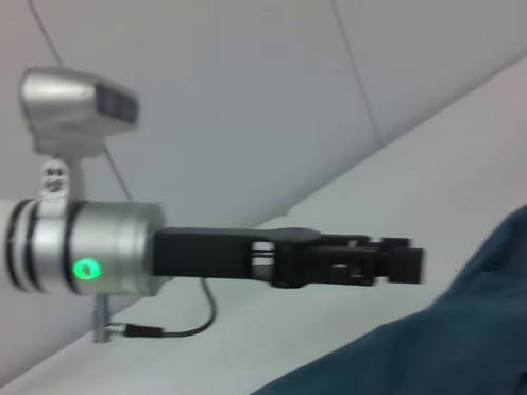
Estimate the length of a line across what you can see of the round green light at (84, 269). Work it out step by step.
Actual size: about 1.9 cm
Opposite edges: (72, 269), (101, 269)
Size in the image = 101 - 72 = 29 px
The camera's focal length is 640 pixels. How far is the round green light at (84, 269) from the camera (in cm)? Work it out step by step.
Depth = focal length * actual size / size in the image = 640 * 1.9 / 29 = 41.9 cm
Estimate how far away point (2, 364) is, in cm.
83.2
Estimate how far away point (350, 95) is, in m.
0.966
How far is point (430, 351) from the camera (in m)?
0.465
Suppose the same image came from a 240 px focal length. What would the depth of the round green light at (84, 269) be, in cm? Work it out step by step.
Depth = focal length * actual size / size in the image = 240 * 1.9 / 29 = 15.7 cm
